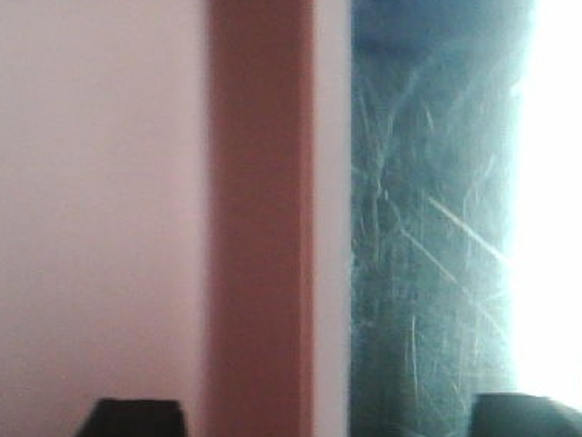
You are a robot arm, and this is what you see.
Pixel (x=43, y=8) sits 20cm from the camera.
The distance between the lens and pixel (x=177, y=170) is 19cm.
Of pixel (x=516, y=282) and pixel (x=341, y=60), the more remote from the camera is pixel (x=516, y=282).
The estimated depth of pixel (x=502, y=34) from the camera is 20cm.
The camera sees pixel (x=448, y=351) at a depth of 19cm.
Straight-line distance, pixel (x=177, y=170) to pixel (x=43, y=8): 5cm.
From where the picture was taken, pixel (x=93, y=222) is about 19cm away.
